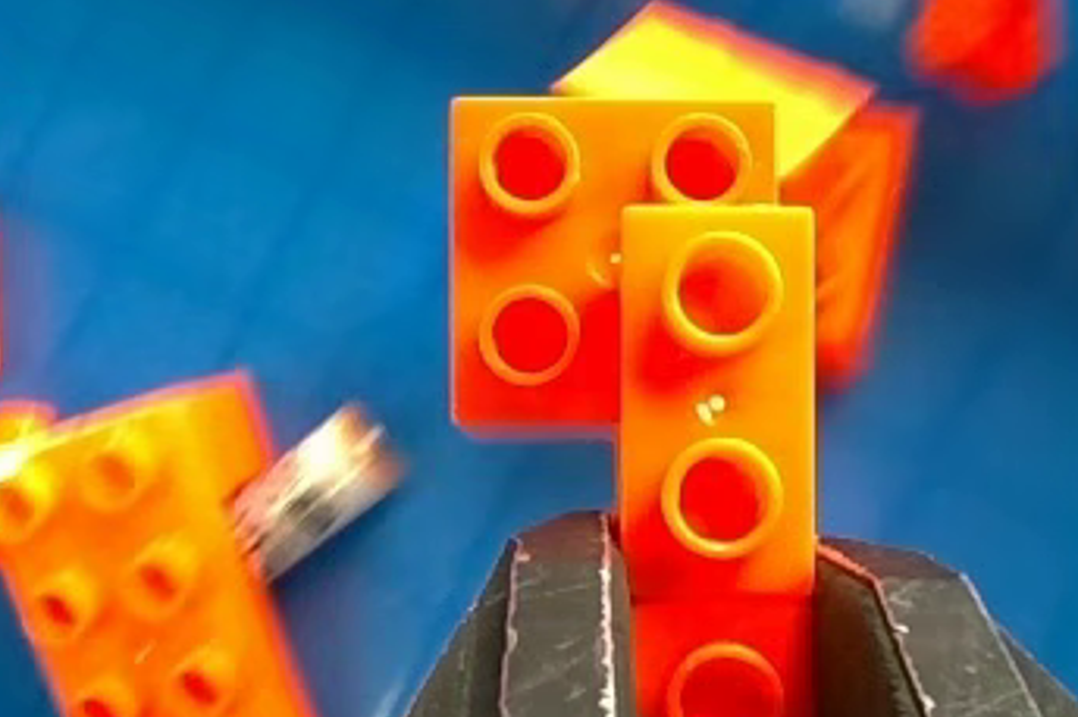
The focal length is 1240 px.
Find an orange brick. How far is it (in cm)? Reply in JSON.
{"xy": [549, 170], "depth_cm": 11.4}
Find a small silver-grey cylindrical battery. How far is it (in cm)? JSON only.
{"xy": [340, 468], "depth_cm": 16.8}
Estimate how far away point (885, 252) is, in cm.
16.7
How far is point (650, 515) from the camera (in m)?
0.104
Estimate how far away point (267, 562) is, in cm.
17.0
